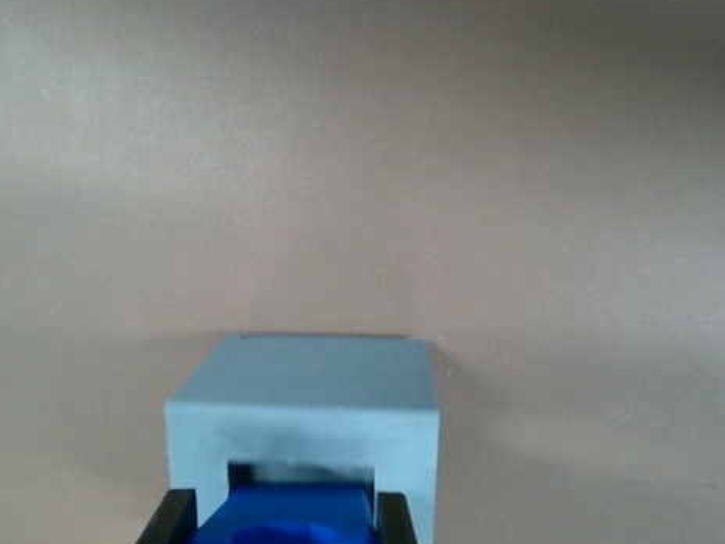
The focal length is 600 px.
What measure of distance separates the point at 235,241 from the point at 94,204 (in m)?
0.069

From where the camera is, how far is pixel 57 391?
28.4cm

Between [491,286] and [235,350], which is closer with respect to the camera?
[235,350]

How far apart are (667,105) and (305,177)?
0.530ft

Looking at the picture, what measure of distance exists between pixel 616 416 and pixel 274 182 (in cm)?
19.0

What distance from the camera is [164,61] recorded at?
0.274 metres

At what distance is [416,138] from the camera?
27.4cm

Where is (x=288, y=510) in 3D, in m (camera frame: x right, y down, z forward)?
(-0.019, 0.061, 0.149)

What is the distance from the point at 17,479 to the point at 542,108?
307 mm

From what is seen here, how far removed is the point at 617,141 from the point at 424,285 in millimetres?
105

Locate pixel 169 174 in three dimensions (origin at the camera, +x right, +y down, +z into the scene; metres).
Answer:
(-0.089, -0.045, 0.277)

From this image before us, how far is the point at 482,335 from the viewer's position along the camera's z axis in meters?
0.278

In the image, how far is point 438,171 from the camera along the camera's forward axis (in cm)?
27.4

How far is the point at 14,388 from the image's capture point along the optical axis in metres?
0.284

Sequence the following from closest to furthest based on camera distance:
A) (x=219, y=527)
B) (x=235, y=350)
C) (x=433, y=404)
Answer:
(x=219, y=527) < (x=433, y=404) < (x=235, y=350)

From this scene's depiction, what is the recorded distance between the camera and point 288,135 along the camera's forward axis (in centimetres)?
27.5

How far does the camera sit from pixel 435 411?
0.193m

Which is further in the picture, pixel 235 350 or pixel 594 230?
pixel 594 230

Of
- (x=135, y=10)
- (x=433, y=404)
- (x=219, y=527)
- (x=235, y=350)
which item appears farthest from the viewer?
(x=135, y=10)

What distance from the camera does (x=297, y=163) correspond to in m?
0.275

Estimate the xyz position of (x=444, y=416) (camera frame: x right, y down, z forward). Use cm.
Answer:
(3.8, 6.8, 28.0)

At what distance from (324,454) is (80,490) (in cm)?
16.7

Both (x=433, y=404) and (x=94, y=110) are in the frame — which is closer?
(x=433, y=404)
